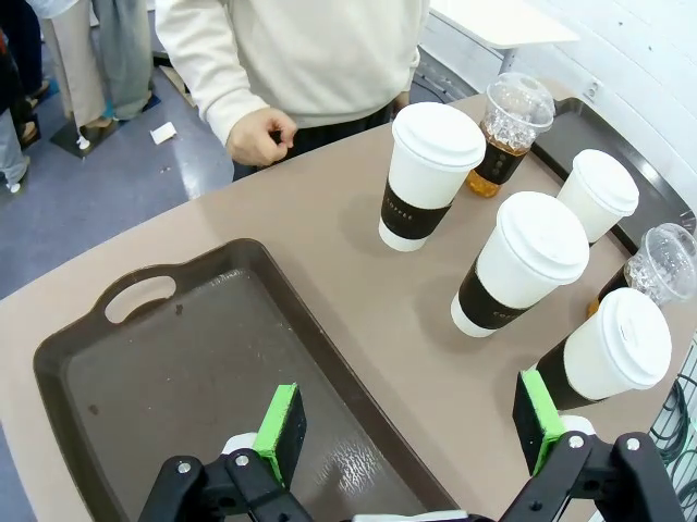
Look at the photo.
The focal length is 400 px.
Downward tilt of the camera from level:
57°
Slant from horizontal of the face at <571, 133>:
0°
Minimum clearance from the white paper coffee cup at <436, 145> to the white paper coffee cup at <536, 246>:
1.8 inches
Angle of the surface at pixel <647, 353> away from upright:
86°
